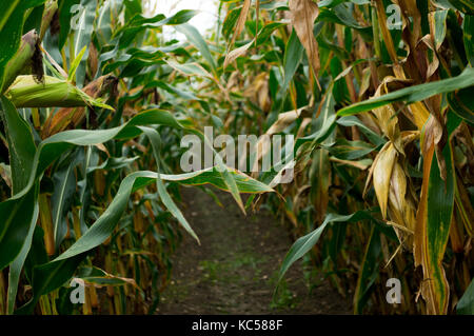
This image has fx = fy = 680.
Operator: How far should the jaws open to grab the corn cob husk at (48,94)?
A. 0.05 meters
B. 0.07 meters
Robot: B. 0.07 meters
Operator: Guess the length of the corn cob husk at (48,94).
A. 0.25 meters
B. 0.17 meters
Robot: A. 0.25 meters
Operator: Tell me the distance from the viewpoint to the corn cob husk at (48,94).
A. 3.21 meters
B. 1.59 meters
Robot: B. 1.59 meters
